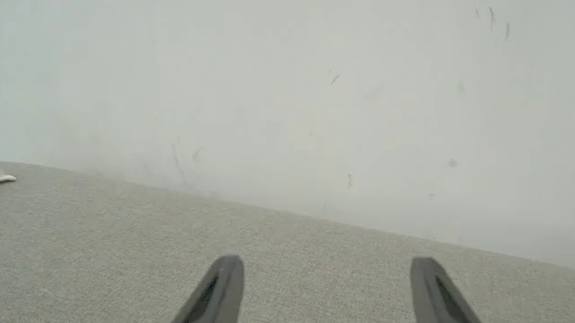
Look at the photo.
### does the point at x=454, y=235 sit further than 20 centimeters away from the lens
yes

### does the point at x=134, y=9 sit further than 26 centimeters away from the lens
yes

### does the point at x=479, y=276 sit further than 20 centimeters away from the lens
yes

### does the point at x=271, y=227 sit further than 100 centimeters away from the lens
no

